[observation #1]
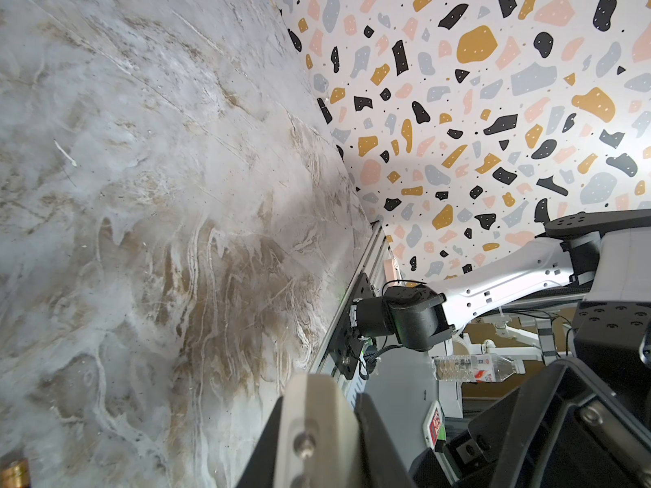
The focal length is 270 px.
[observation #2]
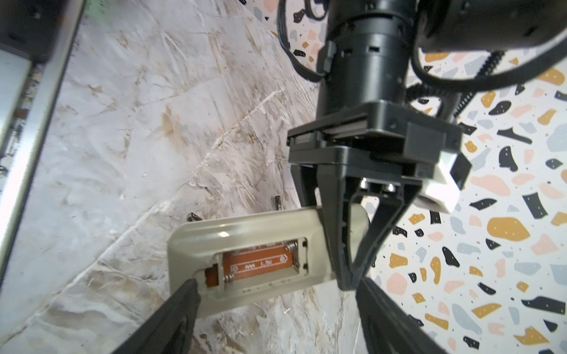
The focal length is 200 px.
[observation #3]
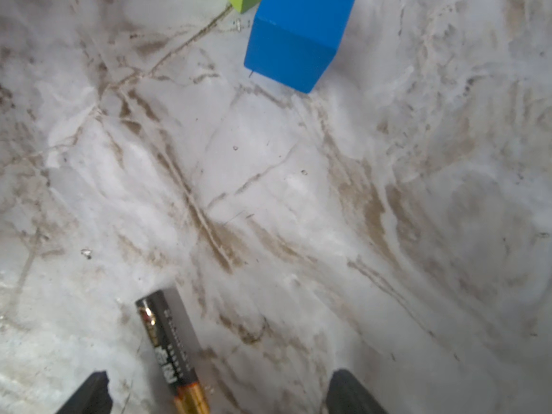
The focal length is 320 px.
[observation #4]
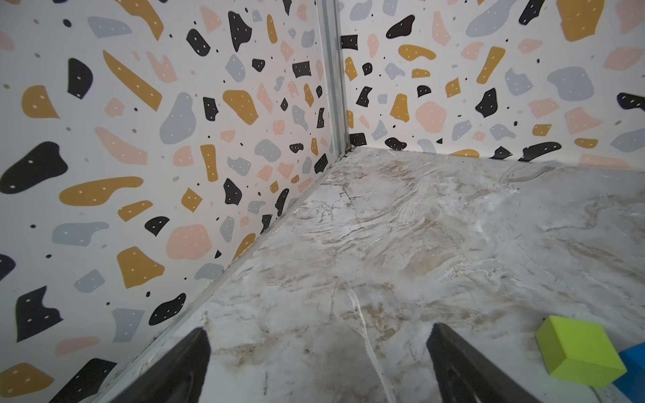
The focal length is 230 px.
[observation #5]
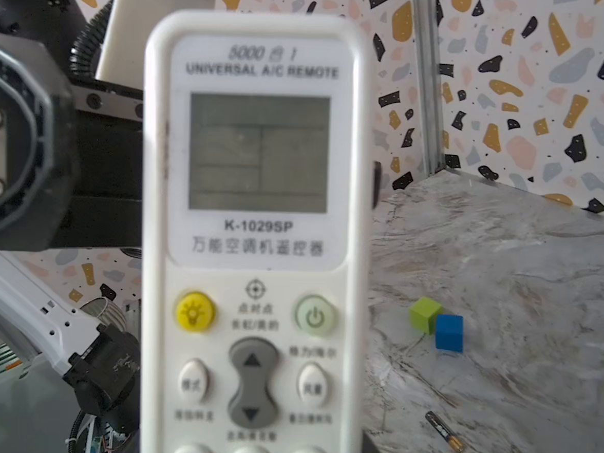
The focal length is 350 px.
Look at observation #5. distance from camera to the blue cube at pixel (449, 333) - 45.6 centimeters
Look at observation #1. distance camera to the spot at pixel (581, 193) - 58.3 centimeters
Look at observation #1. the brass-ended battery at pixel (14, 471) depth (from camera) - 13.7 centimeters
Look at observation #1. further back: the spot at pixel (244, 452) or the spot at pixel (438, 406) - The spot at pixel (438, 406)
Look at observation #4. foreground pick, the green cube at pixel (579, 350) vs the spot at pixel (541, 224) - The green cube at pixel (579, 350)
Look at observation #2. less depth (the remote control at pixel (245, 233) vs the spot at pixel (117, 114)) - The remote control at pixel (245, 233)
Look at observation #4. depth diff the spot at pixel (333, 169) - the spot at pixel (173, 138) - 19.9 centimeters
